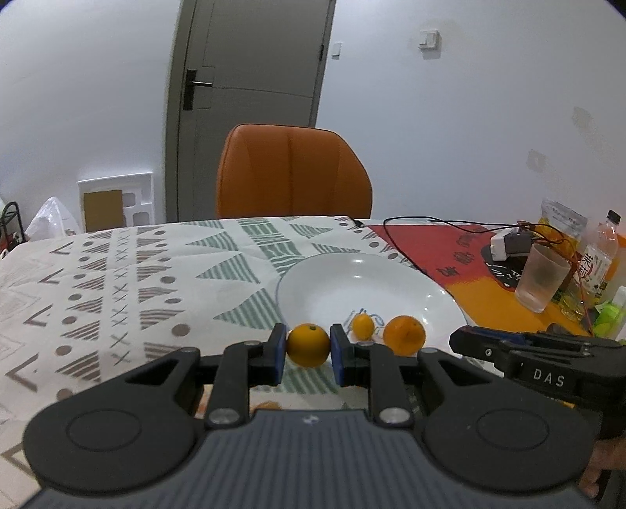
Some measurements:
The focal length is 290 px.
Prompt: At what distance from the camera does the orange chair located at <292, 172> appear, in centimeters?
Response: 80.0cm

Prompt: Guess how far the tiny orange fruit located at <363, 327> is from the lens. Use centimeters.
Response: 28.0cm

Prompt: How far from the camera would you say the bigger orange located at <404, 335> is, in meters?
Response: 0.257m

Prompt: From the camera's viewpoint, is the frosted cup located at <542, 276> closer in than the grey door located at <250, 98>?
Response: Yes

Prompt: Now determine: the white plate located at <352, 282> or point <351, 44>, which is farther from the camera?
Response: Point <351, 44>

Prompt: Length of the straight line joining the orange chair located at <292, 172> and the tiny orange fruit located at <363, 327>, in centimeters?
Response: 61.8cm

